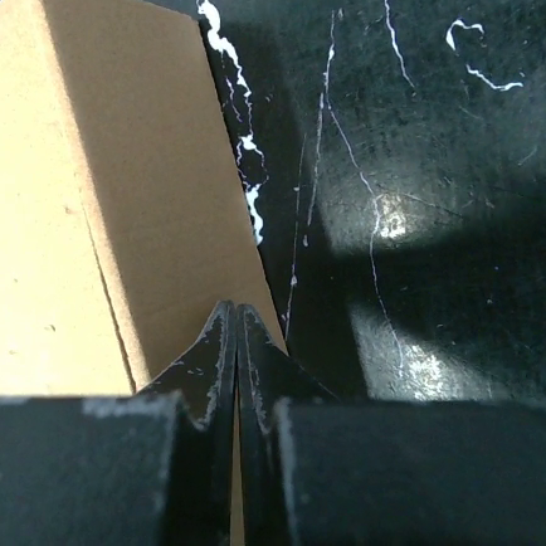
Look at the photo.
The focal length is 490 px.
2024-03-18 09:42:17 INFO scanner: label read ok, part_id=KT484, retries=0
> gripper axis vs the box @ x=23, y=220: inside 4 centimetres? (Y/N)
N
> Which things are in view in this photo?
A brown cardboard object, a dark surface with white marks, and a pair of dark gripper jaws.
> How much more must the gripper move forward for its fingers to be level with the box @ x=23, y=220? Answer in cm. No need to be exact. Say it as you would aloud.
two centimetres
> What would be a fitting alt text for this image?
Dark gripper jaws beside a piece of brown cardboard on a scuffed black surface.
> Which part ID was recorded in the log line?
KT484
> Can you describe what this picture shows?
A close view past dark gripper jaws shows brown cardboard on the left and a dark, shiny surface with pale crack-like marks on the right.
